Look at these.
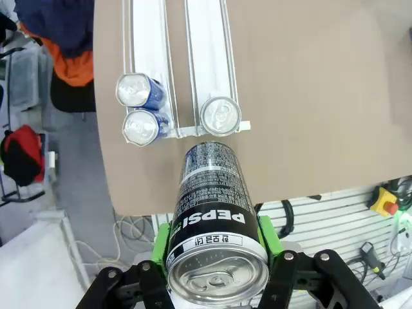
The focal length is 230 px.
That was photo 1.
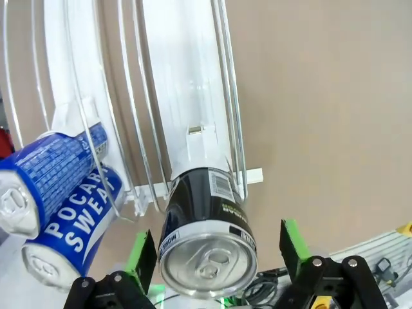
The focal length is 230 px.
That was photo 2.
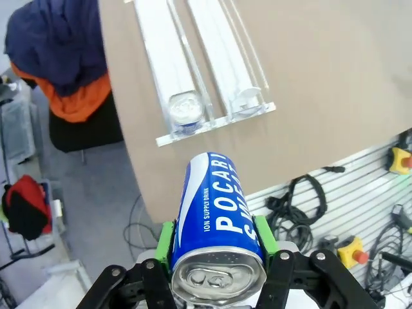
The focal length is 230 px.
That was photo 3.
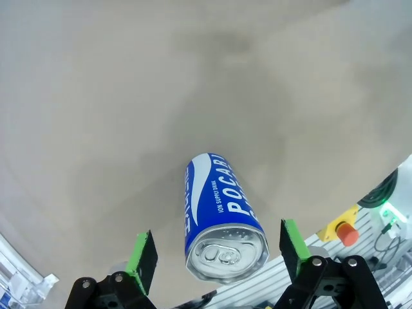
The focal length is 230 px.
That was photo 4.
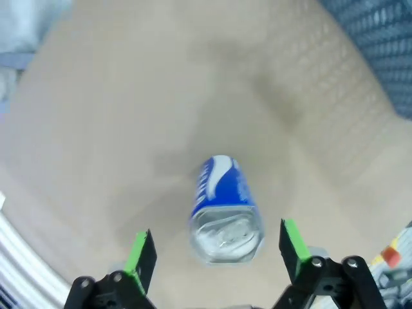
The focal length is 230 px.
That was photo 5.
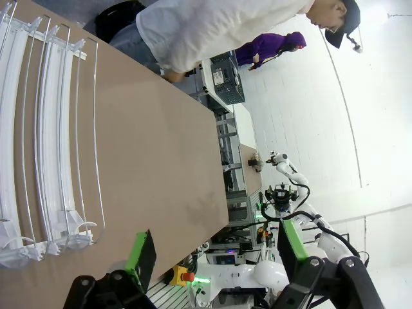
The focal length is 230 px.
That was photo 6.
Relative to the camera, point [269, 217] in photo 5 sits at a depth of 11.5 inches.
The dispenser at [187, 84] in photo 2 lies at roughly 8.5 inches from the camera.
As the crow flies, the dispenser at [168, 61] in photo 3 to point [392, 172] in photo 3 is 30.6 inches.
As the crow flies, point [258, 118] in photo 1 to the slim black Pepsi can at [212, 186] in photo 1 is 13.3 inches.
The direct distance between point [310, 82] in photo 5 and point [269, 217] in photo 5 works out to 7.0 inches.
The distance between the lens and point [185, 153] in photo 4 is 9.7 inches.
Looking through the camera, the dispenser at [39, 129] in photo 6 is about 11.9 inches away.
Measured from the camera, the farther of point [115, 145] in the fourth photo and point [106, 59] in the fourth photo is point [115, 145] in the fourth photo.
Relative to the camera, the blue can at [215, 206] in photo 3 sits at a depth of 5.0 inches.
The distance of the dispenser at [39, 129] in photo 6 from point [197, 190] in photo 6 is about 25.2 inches.
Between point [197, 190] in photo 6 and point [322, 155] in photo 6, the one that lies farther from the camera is point [322, 155] in photo 6.
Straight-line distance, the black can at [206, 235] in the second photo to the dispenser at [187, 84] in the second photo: 6.1 inches.
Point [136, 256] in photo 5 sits 4.4 inches from the camera.
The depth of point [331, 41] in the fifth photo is 9.0 inches.
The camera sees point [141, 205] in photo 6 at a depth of 21.6 inches.
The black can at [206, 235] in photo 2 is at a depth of 4.3 inches.
